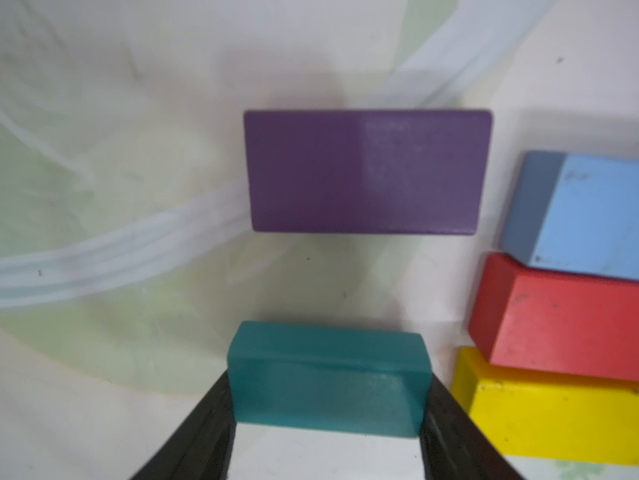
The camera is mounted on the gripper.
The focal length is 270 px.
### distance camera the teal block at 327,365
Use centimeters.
8.0 centimeters

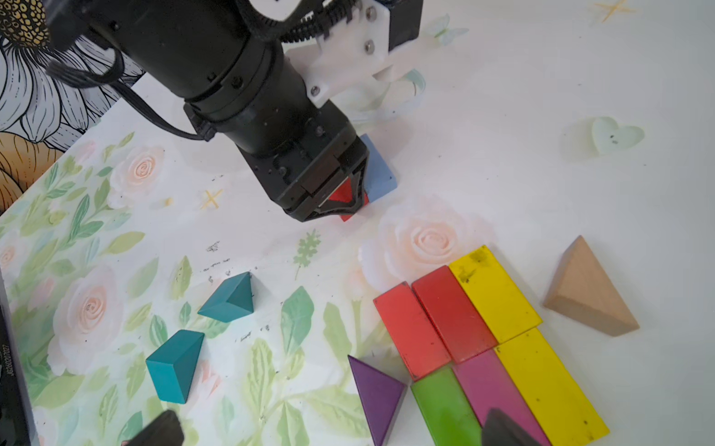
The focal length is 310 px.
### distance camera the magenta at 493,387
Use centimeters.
19.1 centimeters

